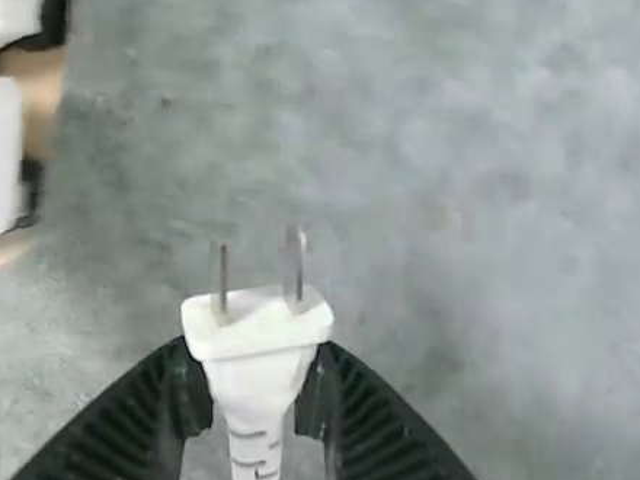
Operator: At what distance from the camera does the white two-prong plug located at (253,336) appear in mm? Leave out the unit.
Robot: 117
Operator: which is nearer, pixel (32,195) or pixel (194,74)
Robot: pixel (194,74)
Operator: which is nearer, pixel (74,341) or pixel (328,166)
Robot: pixel (328,166)
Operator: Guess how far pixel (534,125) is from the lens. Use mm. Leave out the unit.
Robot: 151
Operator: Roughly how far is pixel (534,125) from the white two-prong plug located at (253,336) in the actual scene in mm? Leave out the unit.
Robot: 81
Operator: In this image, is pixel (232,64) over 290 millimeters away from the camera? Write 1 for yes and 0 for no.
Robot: 0
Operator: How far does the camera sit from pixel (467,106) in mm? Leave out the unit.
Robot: 154
